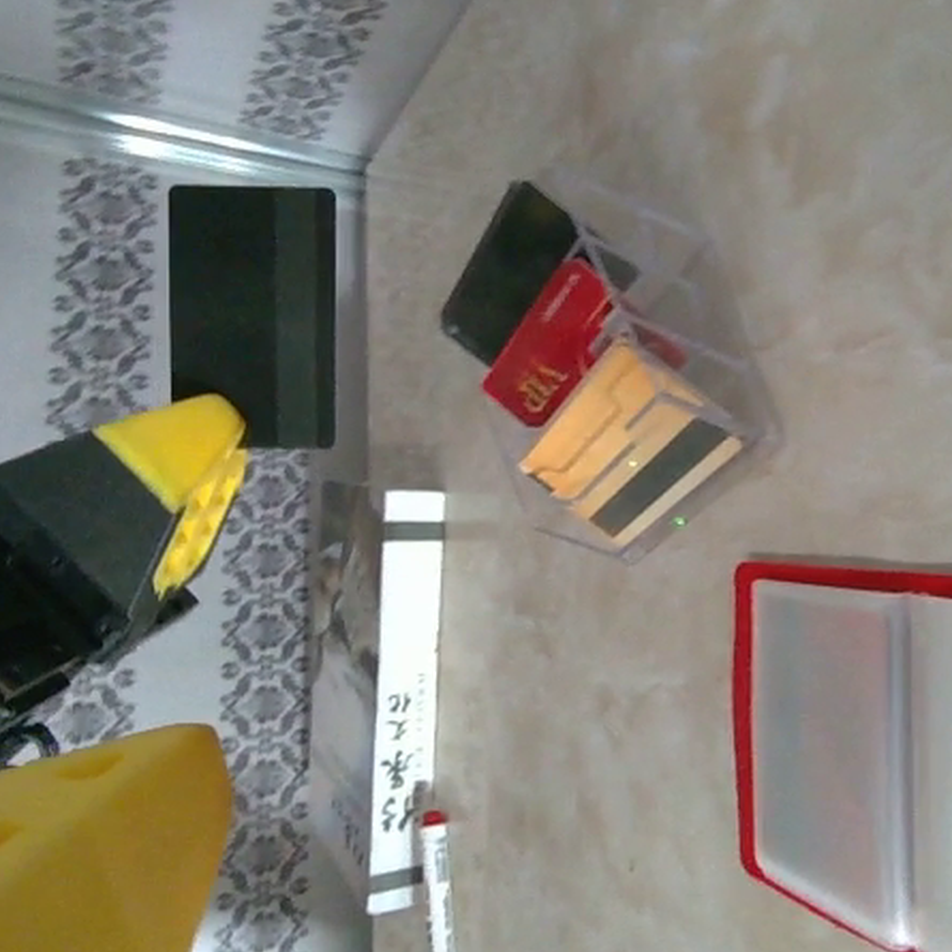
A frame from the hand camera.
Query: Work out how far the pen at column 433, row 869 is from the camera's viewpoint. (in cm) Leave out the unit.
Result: 51.4
